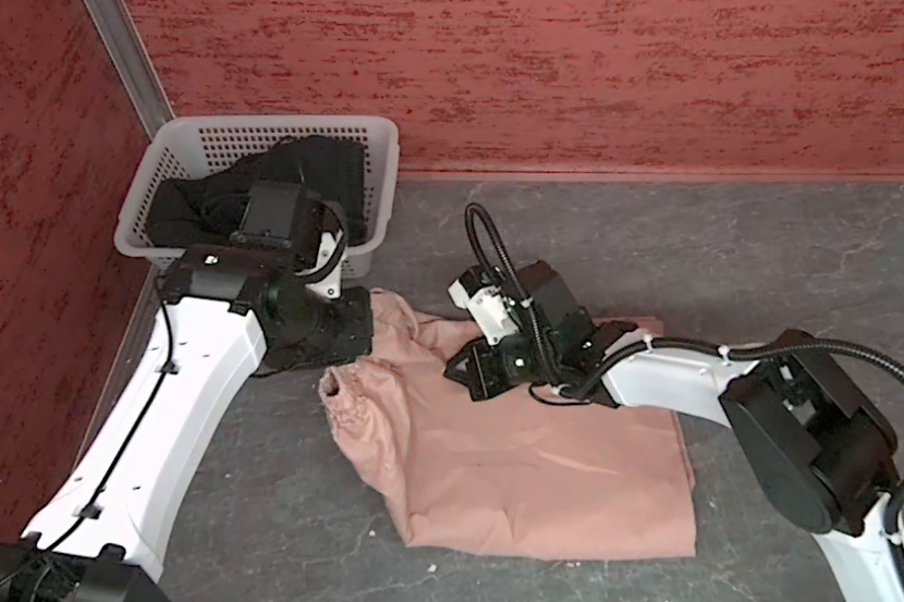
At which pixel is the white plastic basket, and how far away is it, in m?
(184, 148), 1.165 m
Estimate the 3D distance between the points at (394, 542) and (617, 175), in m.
0.666
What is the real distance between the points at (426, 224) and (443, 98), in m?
0.189
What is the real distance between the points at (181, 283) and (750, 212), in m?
0.875
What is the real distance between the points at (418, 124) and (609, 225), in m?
0.324
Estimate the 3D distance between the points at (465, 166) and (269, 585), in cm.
68.0
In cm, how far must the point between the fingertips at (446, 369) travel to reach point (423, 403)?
5.0
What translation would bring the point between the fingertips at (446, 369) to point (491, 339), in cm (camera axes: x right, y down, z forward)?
6.0, -4.6, -7.9
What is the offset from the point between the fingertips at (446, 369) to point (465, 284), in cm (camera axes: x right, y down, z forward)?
2.8, -10.6, -5.2
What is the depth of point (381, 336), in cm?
84.3
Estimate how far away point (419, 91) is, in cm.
114.3
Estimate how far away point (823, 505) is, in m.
0.559
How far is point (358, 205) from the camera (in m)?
1.130
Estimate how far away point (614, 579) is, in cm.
85.5
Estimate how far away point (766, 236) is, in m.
1.177
